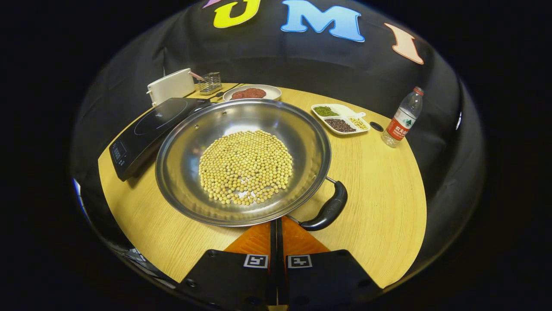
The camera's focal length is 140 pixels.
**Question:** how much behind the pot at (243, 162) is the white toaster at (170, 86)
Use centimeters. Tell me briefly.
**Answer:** Around 15.8 cm deeper.

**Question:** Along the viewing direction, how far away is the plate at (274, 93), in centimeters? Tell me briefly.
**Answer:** Close to 47.5 cm.

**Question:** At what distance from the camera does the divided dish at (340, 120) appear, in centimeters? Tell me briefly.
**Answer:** Roughly 35.7 cm.

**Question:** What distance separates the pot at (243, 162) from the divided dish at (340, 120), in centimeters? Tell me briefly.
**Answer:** Around 29.9 cm.

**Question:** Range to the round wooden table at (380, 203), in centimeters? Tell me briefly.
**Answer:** About 19.0 cm.

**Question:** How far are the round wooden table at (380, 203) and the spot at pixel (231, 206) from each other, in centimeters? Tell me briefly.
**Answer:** approx 25.3 cm

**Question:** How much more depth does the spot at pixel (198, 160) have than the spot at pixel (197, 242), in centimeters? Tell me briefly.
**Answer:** Roughly 7.9 cm farther from the camera.

